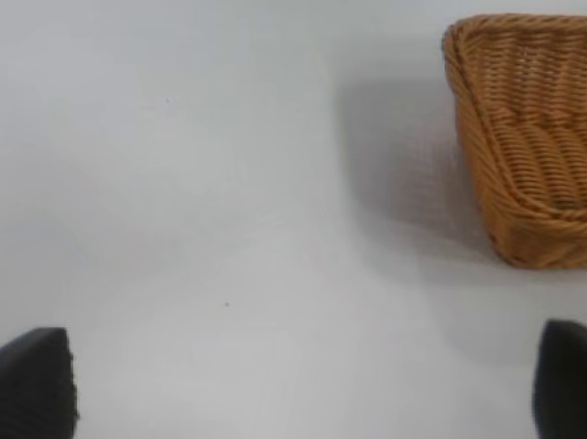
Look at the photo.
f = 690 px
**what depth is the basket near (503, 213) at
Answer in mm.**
396 millimeters

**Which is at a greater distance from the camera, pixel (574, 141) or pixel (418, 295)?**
Pixel (574, 141)

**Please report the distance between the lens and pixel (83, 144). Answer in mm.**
508 millimeters

